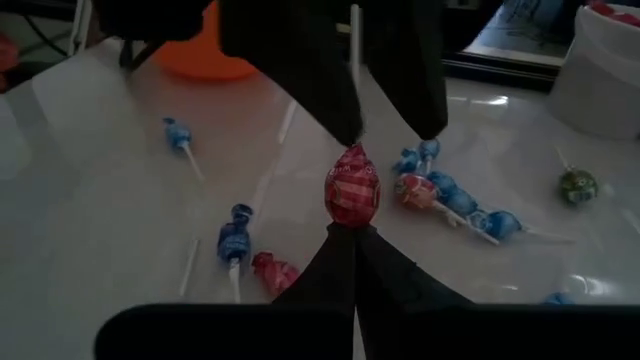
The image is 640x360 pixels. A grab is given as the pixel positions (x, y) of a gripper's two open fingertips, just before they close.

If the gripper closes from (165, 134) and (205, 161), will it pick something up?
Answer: No

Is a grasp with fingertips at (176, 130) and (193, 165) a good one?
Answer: No

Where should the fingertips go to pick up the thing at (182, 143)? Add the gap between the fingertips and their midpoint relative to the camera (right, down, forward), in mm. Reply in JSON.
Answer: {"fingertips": [[155, 147], [195, 132]], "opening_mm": 39, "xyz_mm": [-129, -37, 287]}

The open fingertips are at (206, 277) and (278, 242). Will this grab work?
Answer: Yes

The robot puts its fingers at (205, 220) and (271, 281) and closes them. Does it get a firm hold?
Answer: No

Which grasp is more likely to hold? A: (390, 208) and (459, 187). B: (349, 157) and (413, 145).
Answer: A

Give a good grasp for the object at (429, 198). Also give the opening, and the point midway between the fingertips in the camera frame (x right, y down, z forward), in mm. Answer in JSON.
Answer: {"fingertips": [[381, 201], [464, 188]], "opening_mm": 82, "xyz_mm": [85, 11, 268]}

